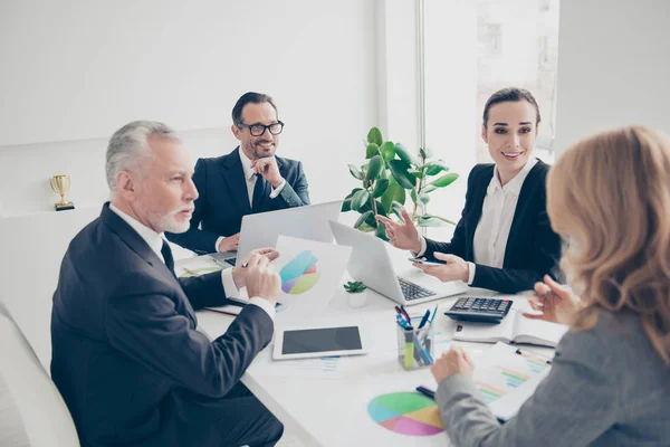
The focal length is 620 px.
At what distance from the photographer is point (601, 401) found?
3.25 ft

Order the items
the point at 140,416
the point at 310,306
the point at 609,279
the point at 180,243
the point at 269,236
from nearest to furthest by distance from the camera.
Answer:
the point at 609,279 → the point at 140,416 → the point at 310,306 → the point at 269,236 → the point at 180,243

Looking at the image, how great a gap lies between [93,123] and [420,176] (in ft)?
6.78

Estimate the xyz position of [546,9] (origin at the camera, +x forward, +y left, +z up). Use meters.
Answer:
(3.77, -1.29, 1.30)

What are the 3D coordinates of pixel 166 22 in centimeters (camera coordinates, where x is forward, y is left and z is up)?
(388, 105, 125)

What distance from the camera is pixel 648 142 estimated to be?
103 centimetres

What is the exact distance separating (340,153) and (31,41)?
2202 mm

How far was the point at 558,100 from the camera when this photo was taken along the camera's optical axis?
10.5ft

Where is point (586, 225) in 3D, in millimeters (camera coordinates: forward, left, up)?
(1038, -422, -3)

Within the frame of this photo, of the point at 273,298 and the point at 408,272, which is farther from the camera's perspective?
the point at 408,272

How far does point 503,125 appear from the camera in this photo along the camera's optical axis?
2334 millimetres

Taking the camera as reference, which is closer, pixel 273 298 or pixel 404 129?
pixel 273 298

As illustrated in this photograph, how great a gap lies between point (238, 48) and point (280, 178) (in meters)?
1.56

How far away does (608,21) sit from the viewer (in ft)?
9.55

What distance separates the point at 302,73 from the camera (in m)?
4.44

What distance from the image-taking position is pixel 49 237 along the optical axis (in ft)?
11.5

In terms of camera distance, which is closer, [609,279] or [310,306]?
[609,279]

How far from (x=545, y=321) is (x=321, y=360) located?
607mm

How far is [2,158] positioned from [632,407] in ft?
12.0

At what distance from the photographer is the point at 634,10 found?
110 inches

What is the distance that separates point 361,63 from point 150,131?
3.18 metres

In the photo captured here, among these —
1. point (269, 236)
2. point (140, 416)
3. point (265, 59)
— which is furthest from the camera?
point (265, 59)

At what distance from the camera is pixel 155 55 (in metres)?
3.87
